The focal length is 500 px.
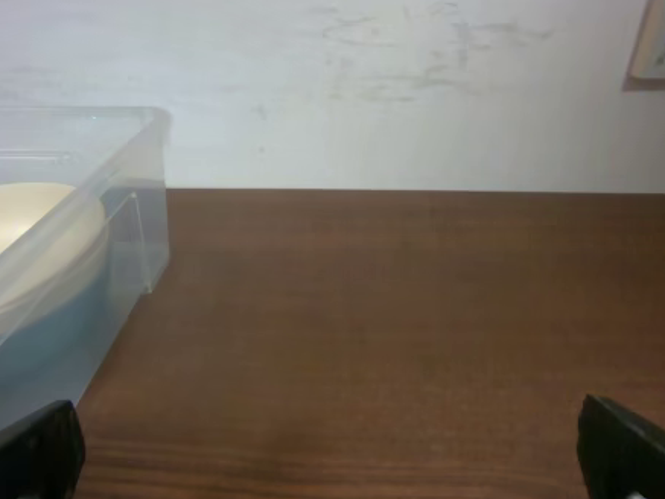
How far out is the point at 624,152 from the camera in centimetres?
60.6

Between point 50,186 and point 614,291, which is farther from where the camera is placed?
point 614,291

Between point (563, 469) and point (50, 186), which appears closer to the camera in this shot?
point (563, 469)

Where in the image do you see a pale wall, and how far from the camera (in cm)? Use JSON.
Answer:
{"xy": [291, 66], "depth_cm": 55.9}

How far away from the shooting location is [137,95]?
573mm

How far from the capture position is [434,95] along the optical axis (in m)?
0.574

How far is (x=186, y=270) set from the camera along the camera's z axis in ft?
1.497

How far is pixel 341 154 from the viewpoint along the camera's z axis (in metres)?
0.609

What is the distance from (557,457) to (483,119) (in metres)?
0.407

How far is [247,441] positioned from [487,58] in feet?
1.557

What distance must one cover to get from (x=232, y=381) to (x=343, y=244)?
208 mm

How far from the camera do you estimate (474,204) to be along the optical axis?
1.955 ft

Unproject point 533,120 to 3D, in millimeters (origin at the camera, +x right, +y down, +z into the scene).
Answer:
(237, -152, 588)

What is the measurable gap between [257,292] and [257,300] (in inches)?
0.50

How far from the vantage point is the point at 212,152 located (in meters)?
0.608

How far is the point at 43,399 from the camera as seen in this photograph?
276 millimetres

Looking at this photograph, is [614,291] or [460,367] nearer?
[460,367]

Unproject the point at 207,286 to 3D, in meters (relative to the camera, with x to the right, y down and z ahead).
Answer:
(-0.110, 0.033, 0.435)
